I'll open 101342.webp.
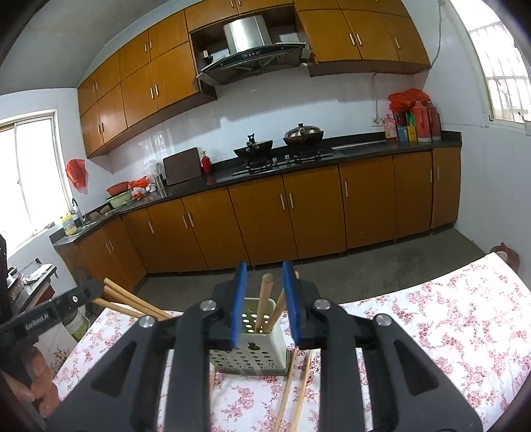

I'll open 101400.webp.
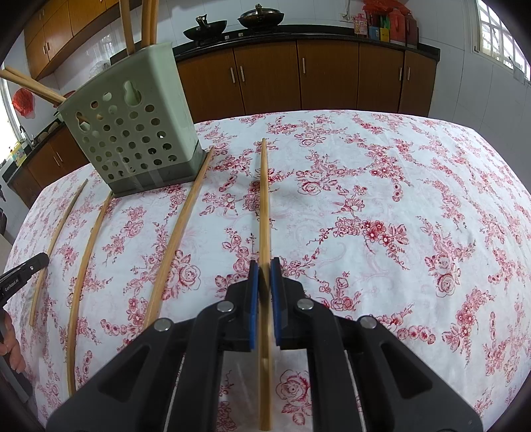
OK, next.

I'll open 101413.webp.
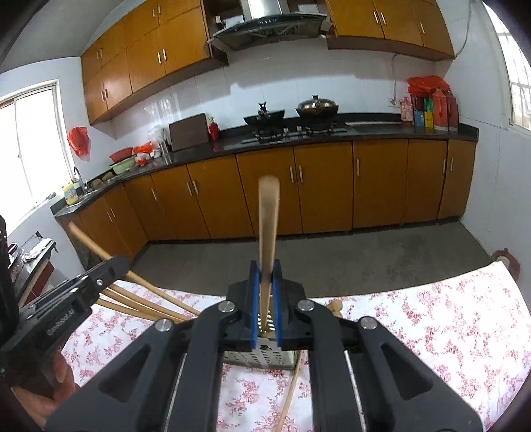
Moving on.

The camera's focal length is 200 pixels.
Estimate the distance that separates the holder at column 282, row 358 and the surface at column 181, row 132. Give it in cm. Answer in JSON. {"answer_cm": 200}
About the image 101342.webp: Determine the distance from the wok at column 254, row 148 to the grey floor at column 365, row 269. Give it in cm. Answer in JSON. {"answer_cm": 117}
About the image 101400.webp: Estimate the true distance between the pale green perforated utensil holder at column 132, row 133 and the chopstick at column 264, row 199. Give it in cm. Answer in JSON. {"answer_cm": 14}
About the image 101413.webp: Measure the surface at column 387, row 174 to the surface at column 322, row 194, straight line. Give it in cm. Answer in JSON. {"answer_cm": 49}
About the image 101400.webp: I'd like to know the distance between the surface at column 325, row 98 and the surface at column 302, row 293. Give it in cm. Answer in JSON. {"answer_cm": 142}
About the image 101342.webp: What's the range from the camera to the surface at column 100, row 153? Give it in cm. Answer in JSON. {"answer_cm": 176}
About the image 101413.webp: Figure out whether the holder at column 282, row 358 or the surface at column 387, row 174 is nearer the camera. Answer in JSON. {"answer": "holder at column 282, row 358"}
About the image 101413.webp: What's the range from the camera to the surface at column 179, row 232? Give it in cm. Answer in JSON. {"answer_cm": 172}
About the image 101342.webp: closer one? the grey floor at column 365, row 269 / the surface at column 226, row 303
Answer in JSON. {"answer": "surface at column 226, row 303"}
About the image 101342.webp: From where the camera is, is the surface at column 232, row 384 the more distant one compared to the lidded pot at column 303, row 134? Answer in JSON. {"answer": false}
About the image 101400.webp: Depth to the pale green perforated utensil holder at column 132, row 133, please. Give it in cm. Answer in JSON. {"answer_cm": 15}
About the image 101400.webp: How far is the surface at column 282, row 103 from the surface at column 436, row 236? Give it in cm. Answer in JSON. {"answer_cm": 132}
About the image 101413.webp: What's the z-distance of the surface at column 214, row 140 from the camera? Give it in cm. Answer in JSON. {"answer_cm": 175}
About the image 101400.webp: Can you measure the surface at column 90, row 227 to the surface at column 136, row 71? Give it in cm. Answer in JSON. {"answer_cm": 19}
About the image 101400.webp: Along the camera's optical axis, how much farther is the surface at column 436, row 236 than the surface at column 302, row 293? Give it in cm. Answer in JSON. {"answer_cm": 4}
